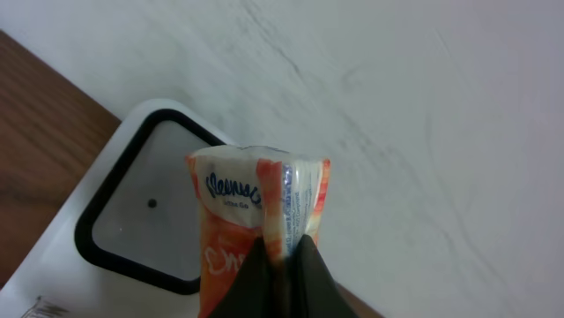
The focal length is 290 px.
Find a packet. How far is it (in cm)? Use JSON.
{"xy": [261, 185], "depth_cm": 8.6}
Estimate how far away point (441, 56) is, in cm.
15.7
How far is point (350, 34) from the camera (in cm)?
15.6
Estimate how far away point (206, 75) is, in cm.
18.7
